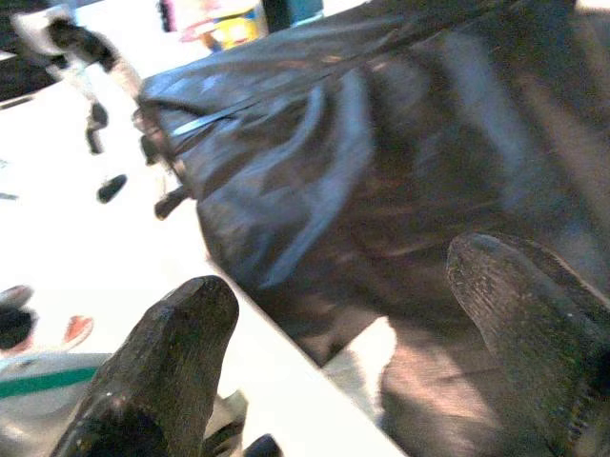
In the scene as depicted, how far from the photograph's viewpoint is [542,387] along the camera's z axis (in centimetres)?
6.9

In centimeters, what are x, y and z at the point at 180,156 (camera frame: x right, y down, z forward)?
(-9.0, -4.8, 27.5)

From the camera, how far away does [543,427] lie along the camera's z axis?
6.9 centimetres

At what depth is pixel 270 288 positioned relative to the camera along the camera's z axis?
0.199m

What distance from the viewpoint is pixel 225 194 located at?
246 mm

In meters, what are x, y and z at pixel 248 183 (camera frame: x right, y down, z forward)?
(-0.038, -0.026, 0.251)

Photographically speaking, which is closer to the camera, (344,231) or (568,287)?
(568,287)

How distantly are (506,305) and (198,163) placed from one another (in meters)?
0.229

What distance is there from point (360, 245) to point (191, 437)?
15.1 centimetres

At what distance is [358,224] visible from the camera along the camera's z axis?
0.721ft

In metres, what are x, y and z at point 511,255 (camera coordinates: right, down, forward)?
(0.042, 0.007, 0.078)

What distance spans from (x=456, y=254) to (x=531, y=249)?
21mm

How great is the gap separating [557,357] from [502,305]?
0.051 feet

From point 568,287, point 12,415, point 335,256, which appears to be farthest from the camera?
point 12,415

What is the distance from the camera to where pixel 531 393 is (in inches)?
2.84

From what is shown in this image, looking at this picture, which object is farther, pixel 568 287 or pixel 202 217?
pixel 202 217

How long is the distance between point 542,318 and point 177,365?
65 mm

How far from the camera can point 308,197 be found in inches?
9.38

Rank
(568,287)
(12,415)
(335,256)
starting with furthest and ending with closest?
(12,415) > (335,256) > (568,287)

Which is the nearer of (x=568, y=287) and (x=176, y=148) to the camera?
(x=568, y=287)

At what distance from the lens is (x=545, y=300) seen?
0.067m

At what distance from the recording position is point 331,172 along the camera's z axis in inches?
9.82
